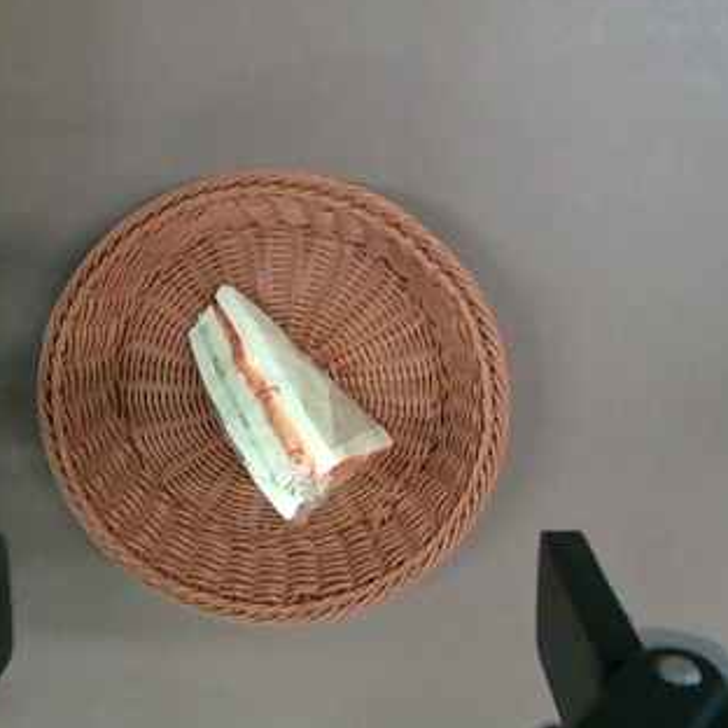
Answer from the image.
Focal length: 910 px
the basket at <346, 271> - width (centimeters):
29
viewer distance to the sandwich at <299, 435> (centimeters):
50
the sandwich at <299, 435> est. width (centimeters):
7
